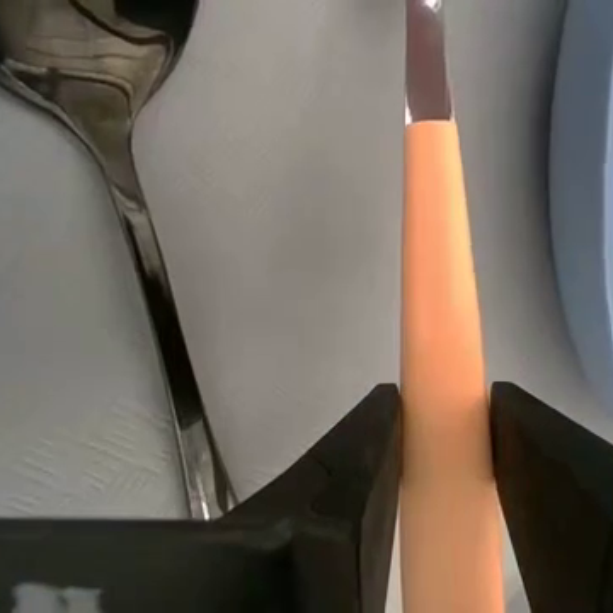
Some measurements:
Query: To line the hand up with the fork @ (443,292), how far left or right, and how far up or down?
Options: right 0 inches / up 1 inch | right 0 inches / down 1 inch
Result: right 0 inches / up 1 inch
